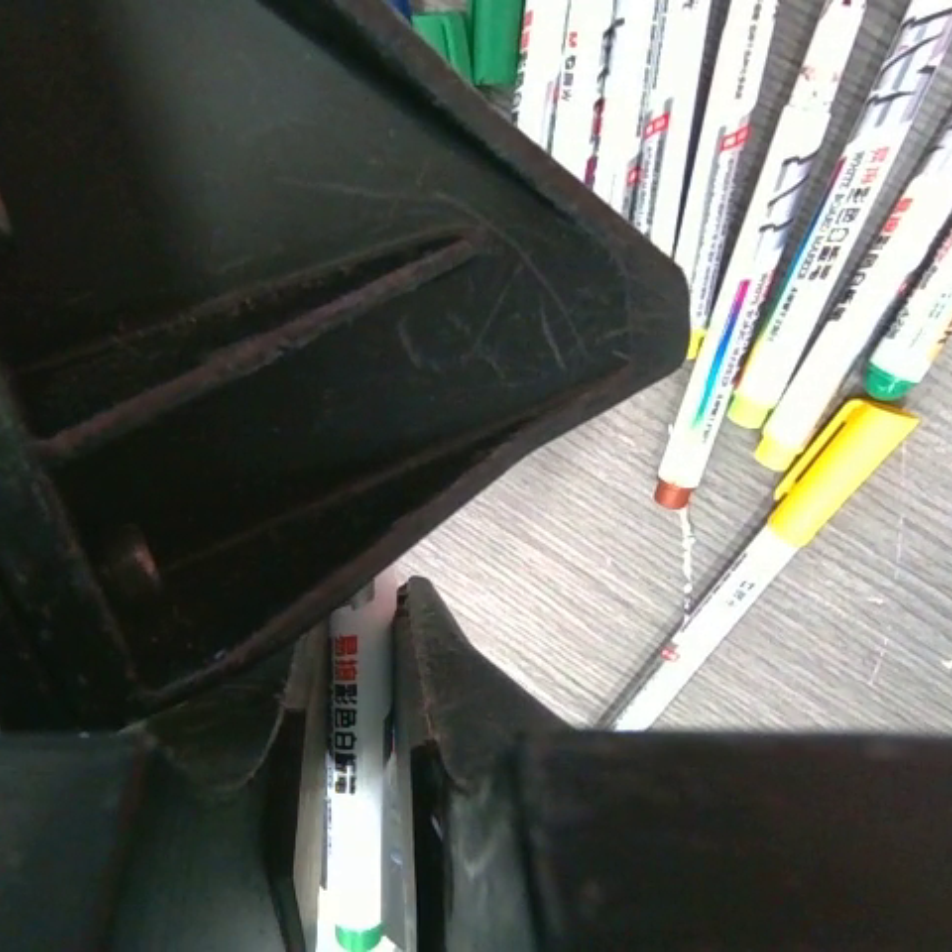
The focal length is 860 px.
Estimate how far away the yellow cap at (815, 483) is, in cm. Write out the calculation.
Real span: about 4.0 cm
Edges: (772, 530), (887, 407)
Span in the image = sqrt((887 - 772)^2 + (530 - 407)^2) = 168 px
Depth = focal length * real span / span in the image = 860 * 4.0 / 168 = 20.5 cm
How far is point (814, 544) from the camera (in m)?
0.23
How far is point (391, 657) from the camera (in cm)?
12.2
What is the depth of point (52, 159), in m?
0.07
